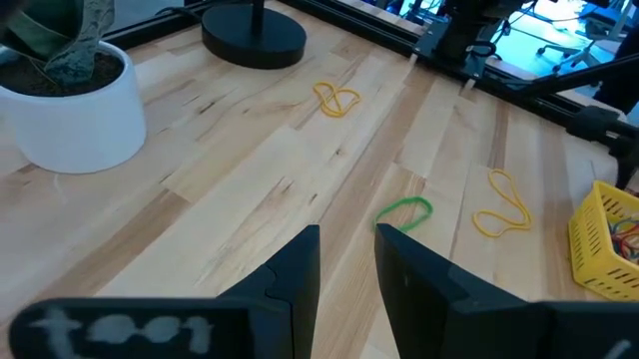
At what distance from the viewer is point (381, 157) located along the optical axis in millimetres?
381

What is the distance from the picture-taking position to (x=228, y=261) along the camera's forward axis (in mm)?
253

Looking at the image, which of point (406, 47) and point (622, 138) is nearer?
point (622, 138)

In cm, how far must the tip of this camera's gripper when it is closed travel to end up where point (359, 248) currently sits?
18.5

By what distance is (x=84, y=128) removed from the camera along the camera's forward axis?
0.806 ft

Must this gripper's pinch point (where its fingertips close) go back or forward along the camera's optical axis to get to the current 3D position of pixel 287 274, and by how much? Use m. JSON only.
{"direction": "back", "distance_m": 0.040}

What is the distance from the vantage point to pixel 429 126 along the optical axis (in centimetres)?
45.0

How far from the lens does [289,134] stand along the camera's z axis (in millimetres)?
371

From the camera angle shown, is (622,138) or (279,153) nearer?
(279,153)

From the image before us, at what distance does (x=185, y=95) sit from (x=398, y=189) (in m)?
0.268

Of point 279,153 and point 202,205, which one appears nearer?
point 202,205

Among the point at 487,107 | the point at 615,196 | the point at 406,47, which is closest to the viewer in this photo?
the point at 615,196

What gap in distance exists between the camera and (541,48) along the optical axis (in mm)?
3396

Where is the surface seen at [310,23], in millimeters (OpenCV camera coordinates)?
(-22, -294, 593)

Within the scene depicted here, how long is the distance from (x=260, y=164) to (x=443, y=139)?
25.3 cm

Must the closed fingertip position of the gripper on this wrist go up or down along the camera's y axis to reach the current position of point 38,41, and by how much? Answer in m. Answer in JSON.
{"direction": "up", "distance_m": 0.112}

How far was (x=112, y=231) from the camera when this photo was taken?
0.812ft

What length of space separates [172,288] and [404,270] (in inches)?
8.05

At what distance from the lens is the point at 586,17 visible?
3.347m

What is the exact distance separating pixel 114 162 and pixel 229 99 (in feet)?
0.501

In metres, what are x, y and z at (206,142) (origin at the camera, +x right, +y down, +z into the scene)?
(-0.119, -0.042, 0.333)

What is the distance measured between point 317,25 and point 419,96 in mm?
242

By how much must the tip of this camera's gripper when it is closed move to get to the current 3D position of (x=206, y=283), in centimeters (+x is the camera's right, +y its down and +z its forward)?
(-9.5, 5.5, 12.8)

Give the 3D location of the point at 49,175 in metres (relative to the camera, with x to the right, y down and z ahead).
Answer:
(-0.228, -0.007, 0.268)

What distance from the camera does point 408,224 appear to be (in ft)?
1.049

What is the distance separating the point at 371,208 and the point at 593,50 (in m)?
4.234

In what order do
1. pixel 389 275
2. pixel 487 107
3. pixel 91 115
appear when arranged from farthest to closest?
pixel 487 107, pixel 91 115, pixel 389 275
